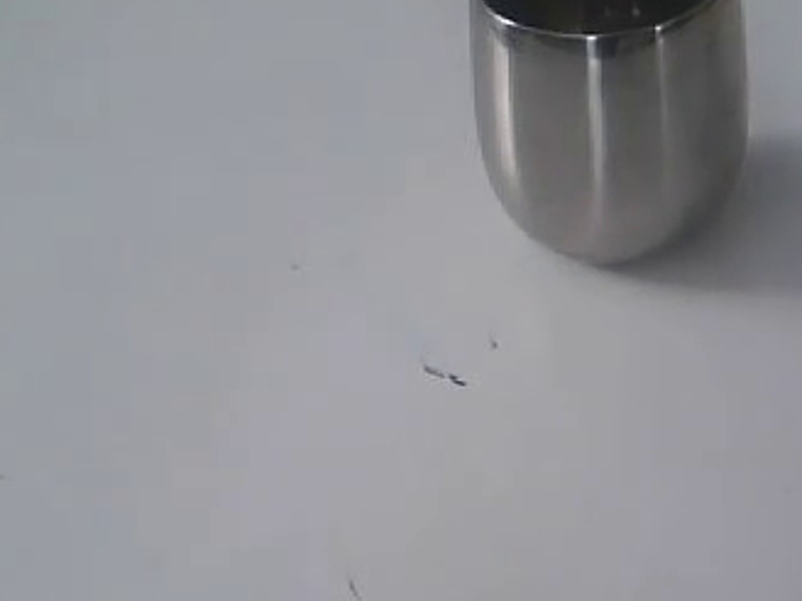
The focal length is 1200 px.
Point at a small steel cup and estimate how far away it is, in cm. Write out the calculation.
Location: (607, 54)
Endpoints: (476, 96), (745, 86)
Apparent size = sqrt((745 - 476)**2 + (96 - 86)**2) = 269 px
True size ~ 6.9 cm
Depth = focal length * true size / apparent size = 1200 * 6.9 / 269 = 30.8 cm
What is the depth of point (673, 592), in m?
0.266
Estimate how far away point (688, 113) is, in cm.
30.1
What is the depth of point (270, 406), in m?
0.319
